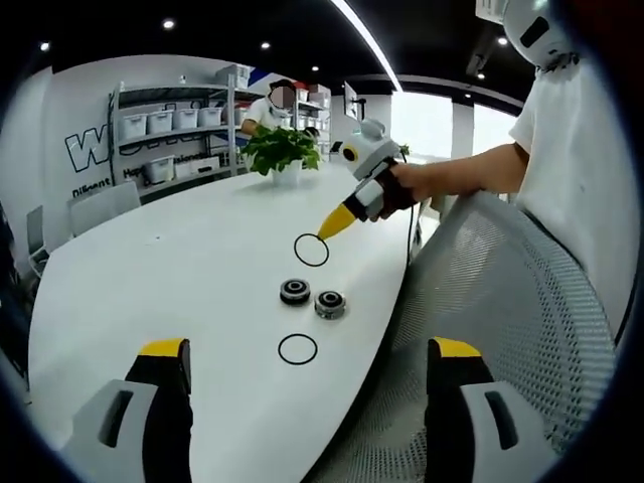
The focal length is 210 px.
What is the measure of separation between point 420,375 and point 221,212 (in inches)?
26.57

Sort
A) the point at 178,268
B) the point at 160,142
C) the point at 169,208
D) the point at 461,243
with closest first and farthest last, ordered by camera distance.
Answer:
the point at 461,243 < the point at 178,268 < the point at 169,208 < the point at 160,142

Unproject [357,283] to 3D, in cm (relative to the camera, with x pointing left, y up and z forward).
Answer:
(-6.4, -6.1, 33.5)

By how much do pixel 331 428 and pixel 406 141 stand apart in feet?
19.247

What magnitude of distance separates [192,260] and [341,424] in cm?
39.4

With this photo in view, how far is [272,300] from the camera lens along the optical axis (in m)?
0.296

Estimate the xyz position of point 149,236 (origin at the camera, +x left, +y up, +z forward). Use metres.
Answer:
(0.496, 0.024, 0.485)

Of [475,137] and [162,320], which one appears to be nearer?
[162,320]

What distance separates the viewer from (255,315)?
26.9 cm

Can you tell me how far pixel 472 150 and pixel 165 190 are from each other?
246.44 inches

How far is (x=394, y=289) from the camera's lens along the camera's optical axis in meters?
0.318

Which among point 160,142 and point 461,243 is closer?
point 461,243

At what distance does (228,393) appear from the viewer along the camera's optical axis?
0.536 ft

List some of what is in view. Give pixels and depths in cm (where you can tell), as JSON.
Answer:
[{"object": "thin black rubber ring", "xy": [310, 251]}, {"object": "potted plant", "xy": [283, 151], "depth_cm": 85.7}]

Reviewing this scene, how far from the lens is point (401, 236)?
1.601 feet

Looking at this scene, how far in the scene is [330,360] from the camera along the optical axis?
0.209 meters

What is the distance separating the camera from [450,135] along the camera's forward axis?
13.347 ft

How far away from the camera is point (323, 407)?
6.29 inches
